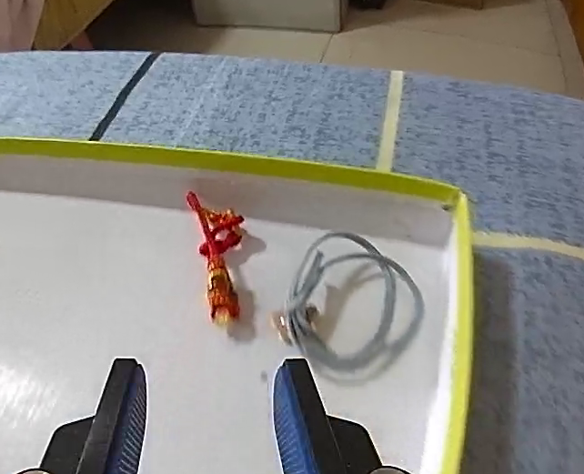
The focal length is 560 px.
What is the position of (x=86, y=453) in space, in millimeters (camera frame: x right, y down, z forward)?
(-32, 35, 82)

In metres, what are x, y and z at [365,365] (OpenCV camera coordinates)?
(0.027, 0.046, 0.198)

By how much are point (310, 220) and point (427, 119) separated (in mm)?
99

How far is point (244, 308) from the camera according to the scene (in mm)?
216

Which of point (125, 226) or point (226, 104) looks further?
point (226, 104)

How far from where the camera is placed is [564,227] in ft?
0.78

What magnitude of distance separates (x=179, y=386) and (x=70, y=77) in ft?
0.78

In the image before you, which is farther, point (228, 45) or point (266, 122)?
point (228, 45)

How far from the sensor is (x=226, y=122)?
0.29 meters

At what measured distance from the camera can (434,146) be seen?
0.896 feet

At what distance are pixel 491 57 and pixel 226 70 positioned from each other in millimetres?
1120

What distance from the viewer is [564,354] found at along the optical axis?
7.74 inches

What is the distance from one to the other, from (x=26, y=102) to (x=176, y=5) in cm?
126.8

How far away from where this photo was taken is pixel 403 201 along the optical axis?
0.728ft

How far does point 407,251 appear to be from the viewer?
0.756 ft

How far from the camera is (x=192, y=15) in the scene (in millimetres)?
1418

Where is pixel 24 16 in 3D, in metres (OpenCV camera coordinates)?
(-0.422, -0.361, 0.781)

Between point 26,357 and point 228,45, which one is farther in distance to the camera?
point 228,45

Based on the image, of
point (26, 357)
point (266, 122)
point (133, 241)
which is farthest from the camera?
point (266, 122)

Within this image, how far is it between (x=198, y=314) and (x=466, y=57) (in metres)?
1.22

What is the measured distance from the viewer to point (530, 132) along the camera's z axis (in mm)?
279

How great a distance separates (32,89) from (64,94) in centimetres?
2.9

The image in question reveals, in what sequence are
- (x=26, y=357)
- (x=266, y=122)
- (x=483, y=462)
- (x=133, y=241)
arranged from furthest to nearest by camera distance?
(x=266, y=122), (x=133, y=241), (x=26, y=357), (x=483, y=462)
